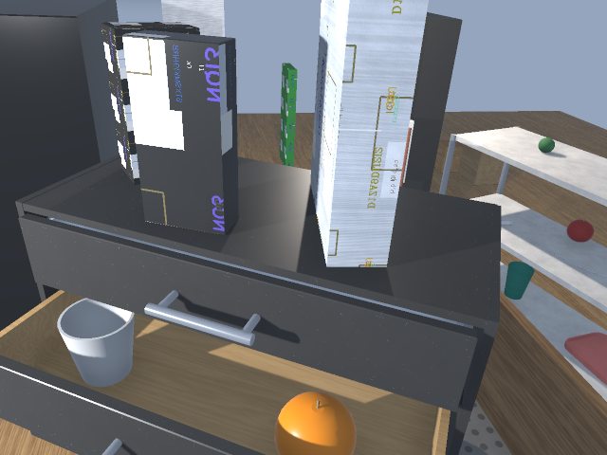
Q: Give an estimate of the distance between the box at (185, 127) and the cup at (100, 353). Roughly is fine.
A: 26 centimetres.
Q: Does the cup at (100, 353) appear deeper in the image than the box at (185, 127)? Answer yes or no.
A: Yes.
Q: From where this photo was taken, how far away is the point at (130, 330)? Roughly is fine.
A: 53 centimetres.
Q: Report the depth value at the point at (220, 153). Roughly is fine.
A: 44 centimetres.
Q: What is the distance between the point at (130, 330) and the point at (280, 301), measured point to point? Roughly is fine.
A: 20 centimetres.
Q: Guess how far the point at (11, 229) is from the lens. Roughly is fine.
A: 162 centimetres.
Q: depth of the point at (364, 100)
Roughly is fine.
A: 37 centimetres.
